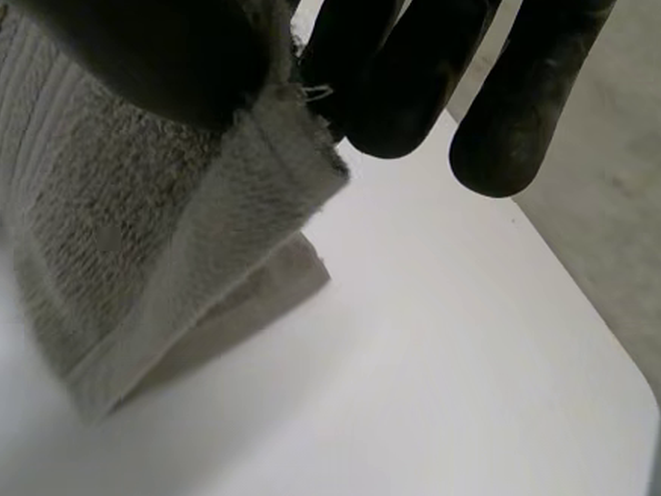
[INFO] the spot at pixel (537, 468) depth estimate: 466 millimeters
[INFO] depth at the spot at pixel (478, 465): 419 millimeters
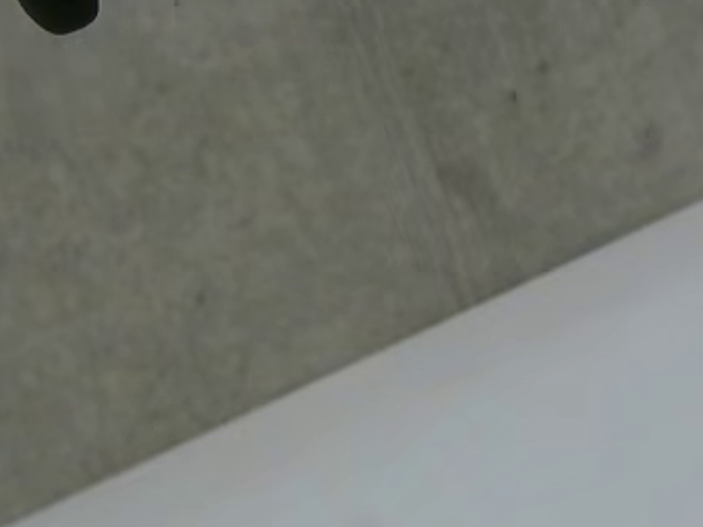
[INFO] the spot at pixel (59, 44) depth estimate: 608 millimeters
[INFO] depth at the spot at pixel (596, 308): 590 millimeters
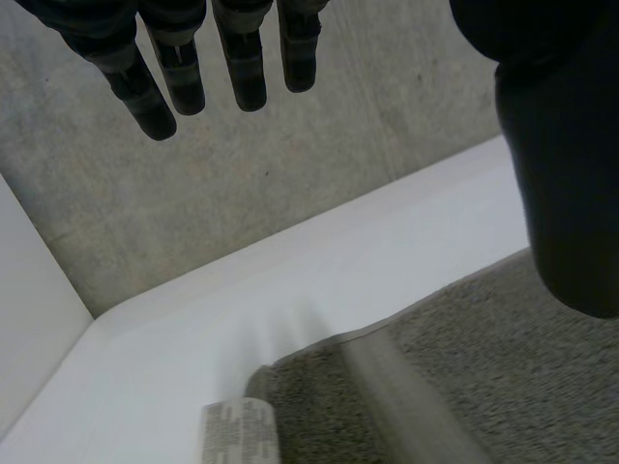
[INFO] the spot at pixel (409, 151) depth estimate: 681 millimeters
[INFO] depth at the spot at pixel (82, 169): 580 millimeters
